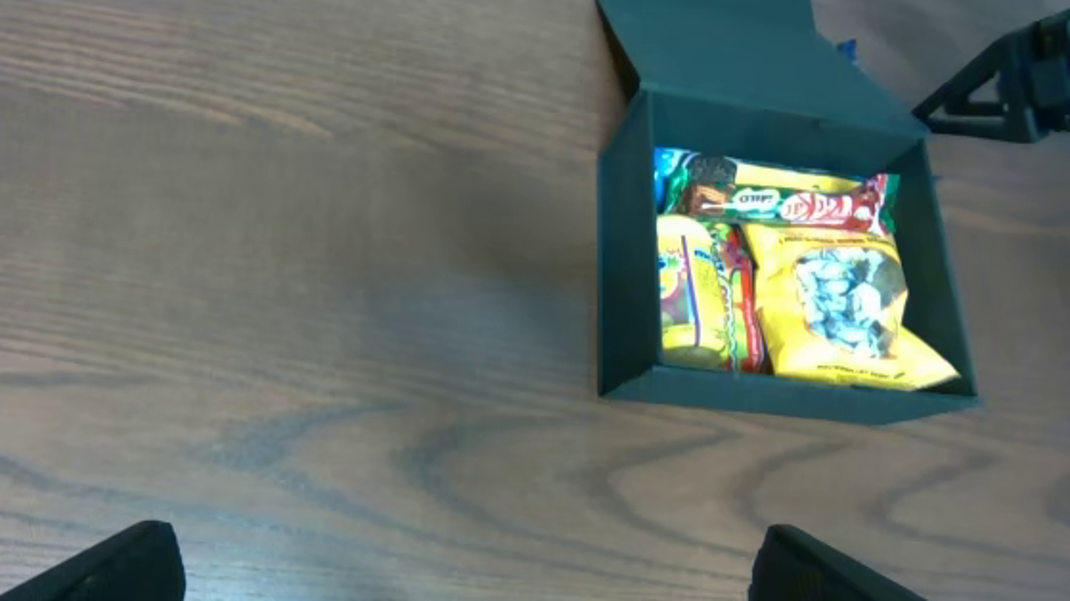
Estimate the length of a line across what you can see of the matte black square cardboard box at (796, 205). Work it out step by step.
Real span ≈ 21.4 cm
Edges: (600, 208), (937, 204)
Apparent span = √((937 − 600)² + (208 − 204)²) = 337 px
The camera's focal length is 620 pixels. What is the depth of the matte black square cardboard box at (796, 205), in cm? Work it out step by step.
Depth = focal length × real span / apparent span = 620 × 21.4 / 337 = 39.4 cm
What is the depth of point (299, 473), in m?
0.358
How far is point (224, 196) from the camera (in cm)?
40.4
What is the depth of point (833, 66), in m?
0.477
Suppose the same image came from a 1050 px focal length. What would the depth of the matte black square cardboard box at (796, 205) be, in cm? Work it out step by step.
Depth = focal length × real span / apparent span = 1050 × 21.4 / 337 = 66.7 cm
